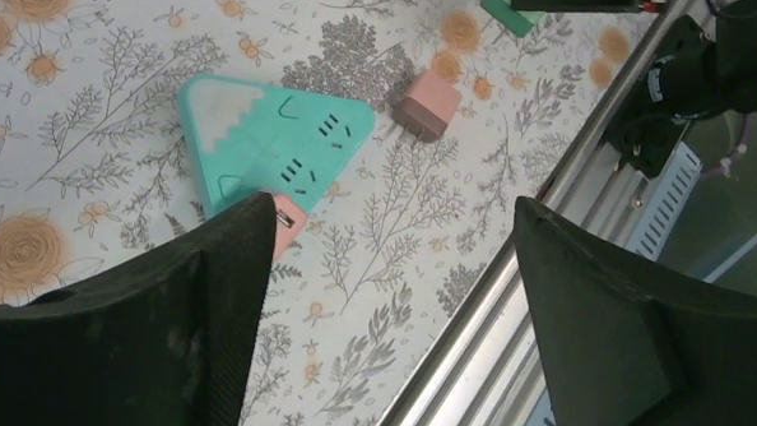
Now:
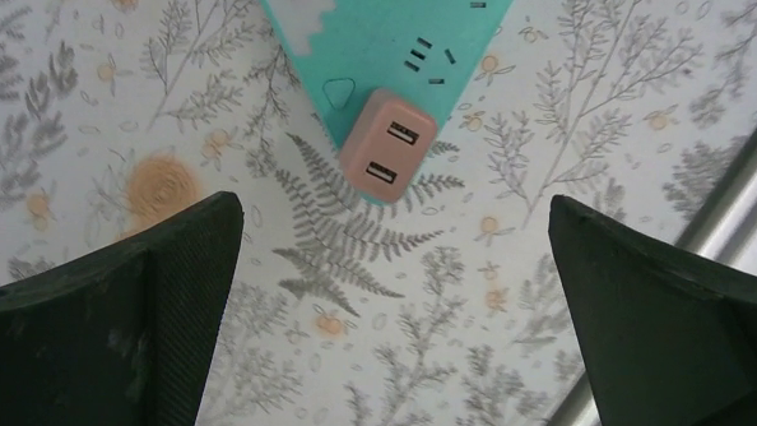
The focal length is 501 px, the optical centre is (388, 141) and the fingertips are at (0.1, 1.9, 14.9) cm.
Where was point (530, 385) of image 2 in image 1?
out of view
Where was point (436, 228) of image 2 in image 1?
[275, 308]
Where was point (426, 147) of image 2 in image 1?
[296, 233]
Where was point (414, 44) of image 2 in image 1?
[290, 162]
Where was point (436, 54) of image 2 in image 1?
[304, 172]
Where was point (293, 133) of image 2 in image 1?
[171, 214]
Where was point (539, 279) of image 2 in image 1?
[347, 357]
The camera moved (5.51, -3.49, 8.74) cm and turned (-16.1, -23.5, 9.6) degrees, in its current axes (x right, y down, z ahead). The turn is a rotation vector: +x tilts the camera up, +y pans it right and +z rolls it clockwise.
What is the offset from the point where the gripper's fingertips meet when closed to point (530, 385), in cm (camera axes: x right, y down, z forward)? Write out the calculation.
Same point in image 1: out of view, so can't triangulate
Depth ≈ 28.2 cm
Right of the camera ≈ 8.1 cm
Down from the camera ≈ 13.9 cm
From the fingertips = (right, down, depth) - fingertips = (8.1, 13.9, 28.2) - (0.1, 1.9, 14.9) = (8.0, 12.0, 13.3) cm
If I closed now, would that point be between the fingertips? no
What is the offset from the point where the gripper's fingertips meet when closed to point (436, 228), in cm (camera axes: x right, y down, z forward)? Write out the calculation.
Same point in image 1: (275, 308)
Lens distortion: small
Without the rotation = (275, 308) rotated by (16.1, 23.5, -9.6) degrees = (501, 159)
Parallax in y = 159 - 228 = -69 px
Pixels from centre = 159 - 141 = 18 px
Depth = (focal length · move down - pixels from centre · move ahead) / parallax = (501 · (-3.49) - 18 · 8.74) / (-69) = (-1748.49 - 157.32) / (-69) = -1905.81 / (-69) = 27.6 cm
Right of the camera = (x - centre x) · depth / focal length = (436 - 388) · 27.6 / 501 = 2.6 cm
Down from the camera = (y - centre y) · depth / focal length = (228 - 141) · 27.6 / 501 = 4.8 cm
From the fingertips = (right, down, depth) - fingertips = (2.6, 4.8, 27.6) - (0.1, 1.9, 14.9) = (2.5, 2.9, 12.7) cm
If I closed now, would that point be between the fingertips? no
